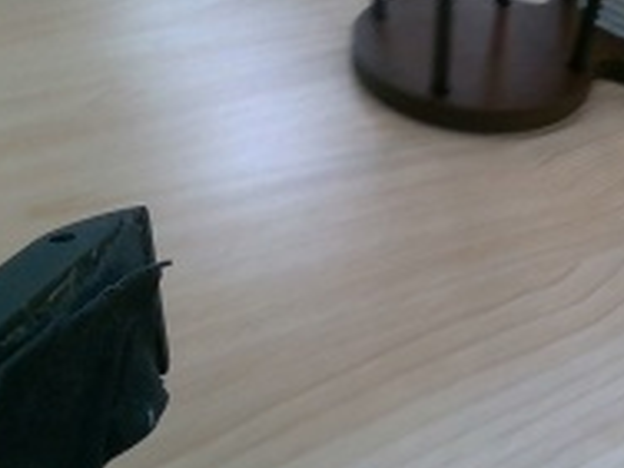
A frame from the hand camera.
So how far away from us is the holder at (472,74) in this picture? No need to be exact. 29 cm
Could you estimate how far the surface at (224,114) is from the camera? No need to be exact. 29 cm
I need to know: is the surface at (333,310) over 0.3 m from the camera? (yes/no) no
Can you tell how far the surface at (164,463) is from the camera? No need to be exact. 18 cm
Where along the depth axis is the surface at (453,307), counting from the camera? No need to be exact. 21 cm
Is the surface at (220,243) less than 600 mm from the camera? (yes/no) yes
